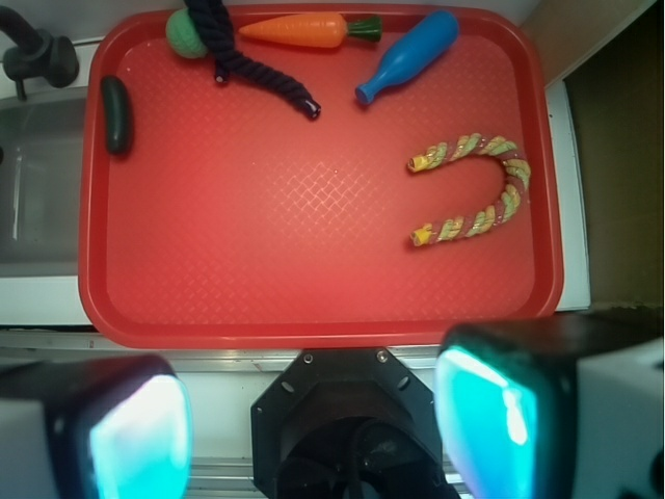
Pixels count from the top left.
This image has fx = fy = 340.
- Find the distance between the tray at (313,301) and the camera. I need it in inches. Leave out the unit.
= 11.6
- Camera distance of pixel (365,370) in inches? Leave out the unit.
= 10.8
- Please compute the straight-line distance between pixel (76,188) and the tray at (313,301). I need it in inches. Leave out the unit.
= 9.6
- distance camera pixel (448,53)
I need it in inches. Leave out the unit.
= 12.4
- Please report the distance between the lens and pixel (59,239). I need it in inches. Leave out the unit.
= 12.0
